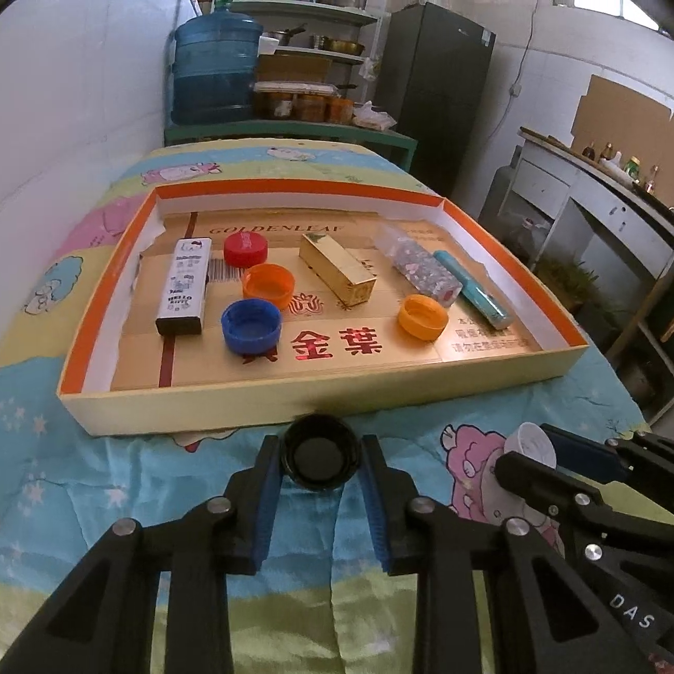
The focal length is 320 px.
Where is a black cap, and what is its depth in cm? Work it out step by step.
Position in the image: (321, 459)
Opposite edges: (291, 423), (347, 480)
Size in pixels = √((347 - 291)² + (480 - 423)²) = 80 px
Physical size ≈ 3.1 cm
Depth = focal length · physical size / size in pixels = 320 · 3.1 / 80 = 12.4 cm
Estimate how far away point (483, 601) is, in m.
0.089
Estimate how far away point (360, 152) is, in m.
0.568
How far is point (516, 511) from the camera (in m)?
0.118
